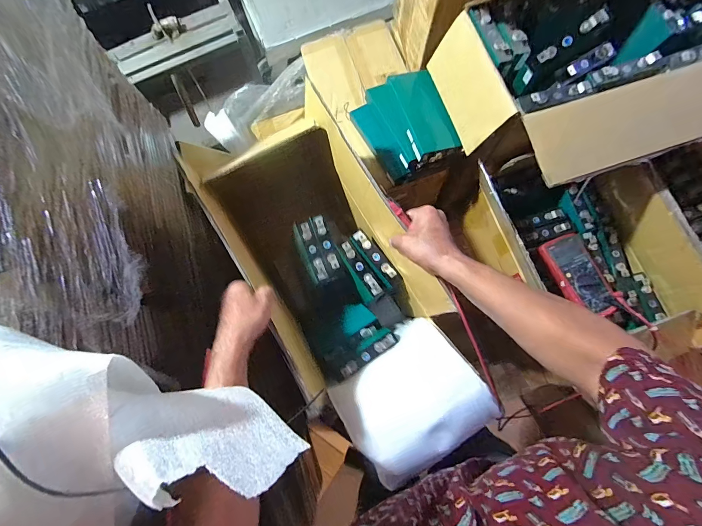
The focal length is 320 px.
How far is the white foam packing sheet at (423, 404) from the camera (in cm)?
55.8
